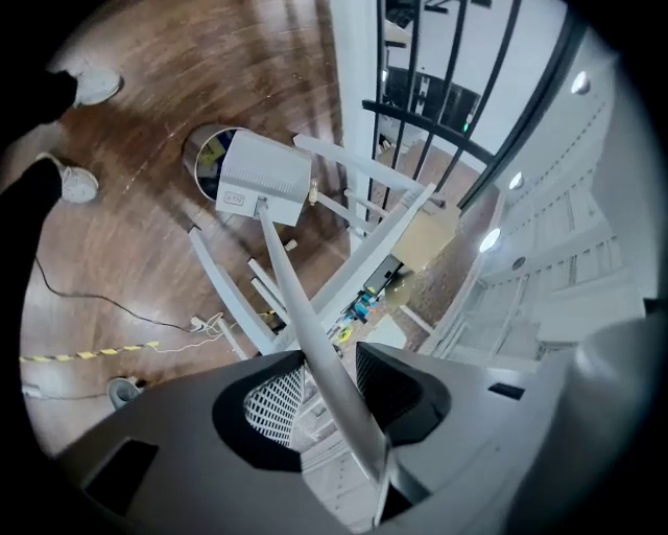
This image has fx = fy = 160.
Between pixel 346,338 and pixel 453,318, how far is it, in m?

My estimate is 2.80 m.

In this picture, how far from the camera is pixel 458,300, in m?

Maybe 2.96 m.

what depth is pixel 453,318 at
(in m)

2.80 m, roughly.

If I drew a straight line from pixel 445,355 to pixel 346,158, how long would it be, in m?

Somewhere around 3.38 m.

